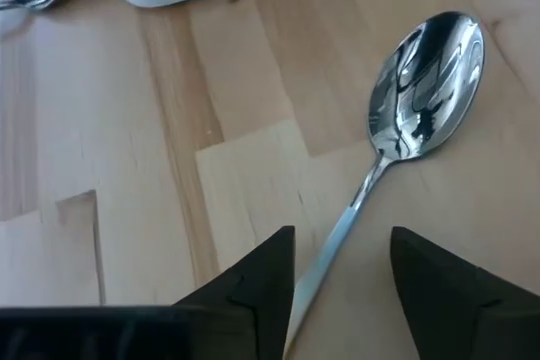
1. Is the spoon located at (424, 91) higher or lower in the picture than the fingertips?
higher
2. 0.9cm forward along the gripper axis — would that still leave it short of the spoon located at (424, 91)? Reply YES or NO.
YES
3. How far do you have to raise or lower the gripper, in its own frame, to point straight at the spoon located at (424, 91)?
4.7cm up
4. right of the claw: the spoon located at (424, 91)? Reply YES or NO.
YES
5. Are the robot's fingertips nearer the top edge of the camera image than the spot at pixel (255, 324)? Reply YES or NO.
YES
